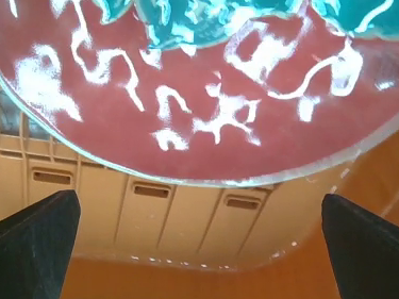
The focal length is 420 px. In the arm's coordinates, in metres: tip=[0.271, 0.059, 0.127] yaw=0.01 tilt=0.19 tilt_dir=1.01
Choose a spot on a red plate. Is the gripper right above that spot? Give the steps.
Red plate: at (222, 51)
Going straight down, the gripper lands at: (184, 81)
Offset right in the picture: about 0.018 m
Offset up in the picture: about 0.015 m
Picture right, in the arm's axes = (cos(yaw), sin(yaw)) = (cos(0.01), sin(0.01)) = (1.000, 0.010)
Picture up, in the arm's axes = (-sin(yaw), cos(yaw)) = (-0.010, 1.000)
Move = offset right * picture right + offset up * picture up = 0.018 * (1.000, 0.010) + 0.015 * (-0.010, 1.000) = (0.018, 0.015) m
Target = tip + move = (0.271, 0.059) + (0.018, 0.015) = (0.289, 0.074) m
Length of the move = sqrt(0.018^2 + 0.015^2) = 0.023 m
Lined up (within 0.02 m)? 0.023 >= 0.02, so no
